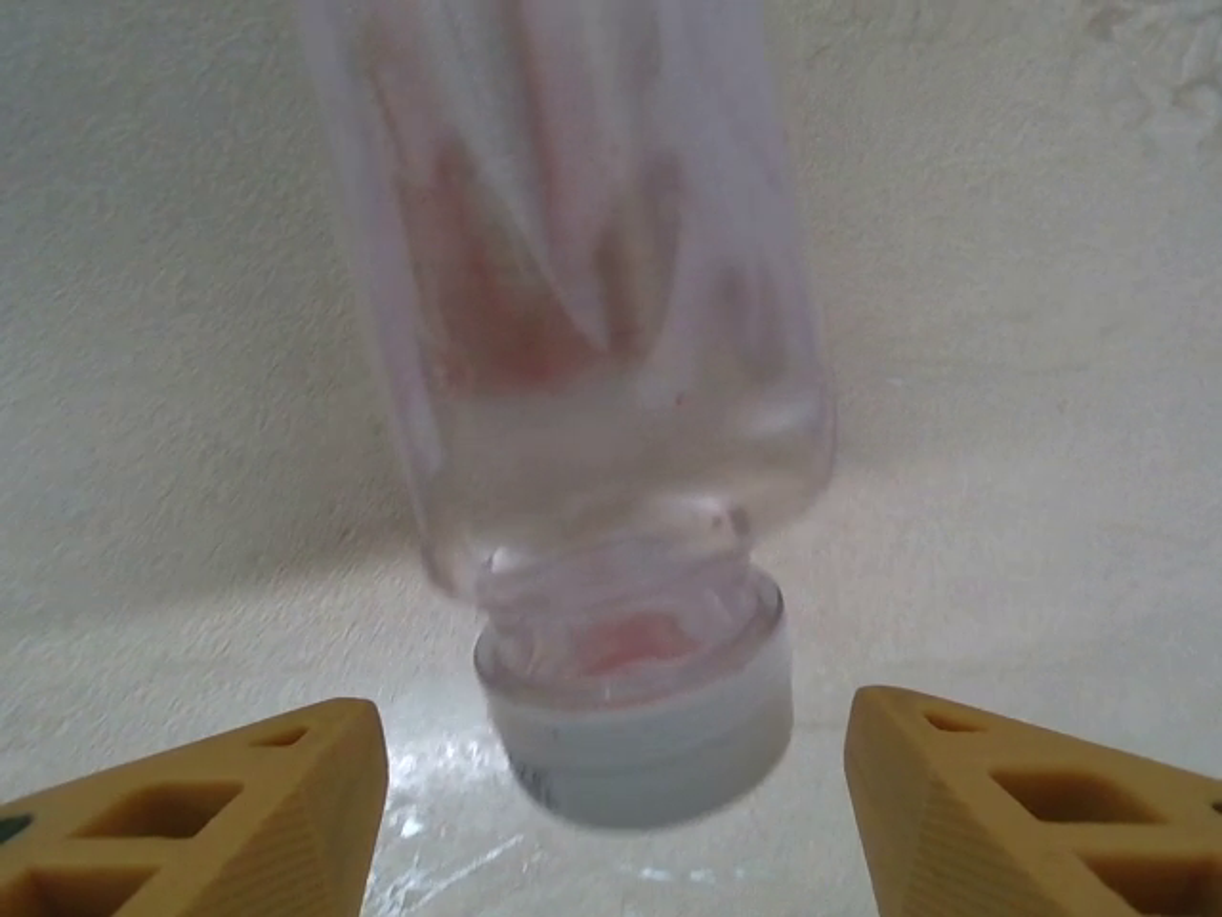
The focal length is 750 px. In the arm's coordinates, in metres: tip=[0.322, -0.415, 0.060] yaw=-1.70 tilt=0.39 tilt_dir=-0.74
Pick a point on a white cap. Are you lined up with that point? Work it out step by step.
White cap: pixel (663, 763)
Going straight down, the gripper lands at: (609, 725)
Error right in the image ≈ 0.003 m
Error up in the image ≈ 0.002 m
Image right, in the arm's axes = (cos(yaw), sin(yaw)) = (cos(-1.70), sin(-1.70)) = (-0.129, -0.992)
Image up, in the arm's axes = (-sin(yaw), cos(yaw)) = (0.992, -0.129)
Move = error right × image right + error up × image up = 0.003 × (-0.129, -0.992) + 0.002 × (0.992, -0.129) = (0.002, -0.003) m
New position = tip + move = (0.322, -0.415) + (0.002, -0.003) = (0.324, -0.418) m
Length of the move = √(0.002² + (-0.003)²) = 0.004 m
Lined up (within 0.02 m)? 0.004 < 0.02, so yes
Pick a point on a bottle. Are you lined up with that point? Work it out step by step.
Bottle: pixel (566, 190)
Going straight down, the gripper lands at: (609, 725)
Error right in the image ≈ 0.001 m
Error up in the image ≈ 0.073 m
Image right, in the arm's axes = (cos(yaw), sin(yaw)) = (cos(-1.70), sin(-1.70)) = (-0.129, -0.992)
Image up, in the arm's axes = (-sin(yaw), cos(yaw)) = (0.992, -0.129)
Move = error right × image right + error up × image up = 0.001 × (-0.129, -0.992) + 0.073 × (0.992, -0.129) = (0.072, -0.010) m
New position = tip + move = (0.322, -0.415) + (0.072, -0.010) = (0.394, -0.425) m
Length of the move = √(0.072² + (-0.010)²) = 0.073 m
Lined up (within 0.02 m)? 0.073 ≥ 0.02, so no
